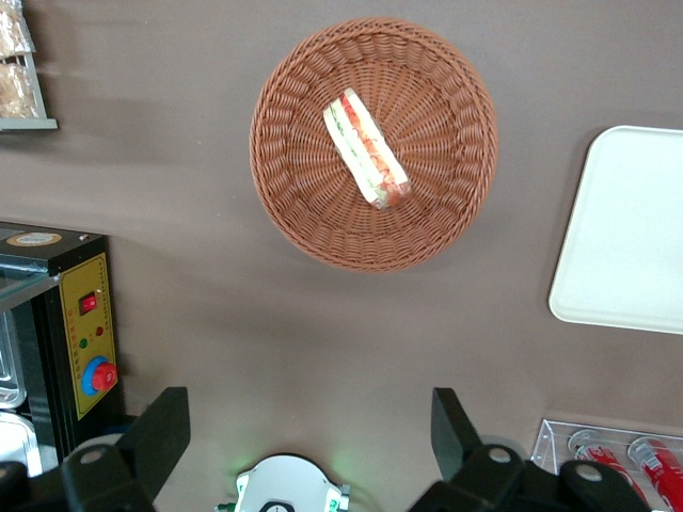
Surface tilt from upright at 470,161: 30°
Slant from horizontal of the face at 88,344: 89°
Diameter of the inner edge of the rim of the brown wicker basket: 276 millimeters
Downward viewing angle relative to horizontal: 71°
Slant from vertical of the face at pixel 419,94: 88°
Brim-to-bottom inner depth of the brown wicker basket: 45 millimeters
